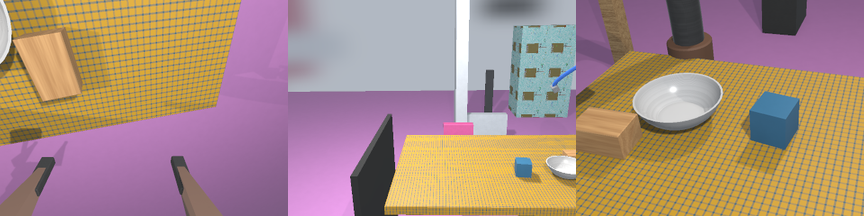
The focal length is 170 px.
- Now find how far the block at <50, 63> is from the spot at pixel <249, 69>.
- approximately 1403 millimeters
- How far away does the block at <50, 63> sit from the point where this was shot?
- approximately 199 millimeters
- Is the spot at pixel <249, 69> more than 3000 millimeters from where the picture was taken? (Y/N)
- N
- Who's closer to the camera, the spot at pixel <145, 116> or the spot at pixel <225, 182>?
- the spot at pixel <145, 116>
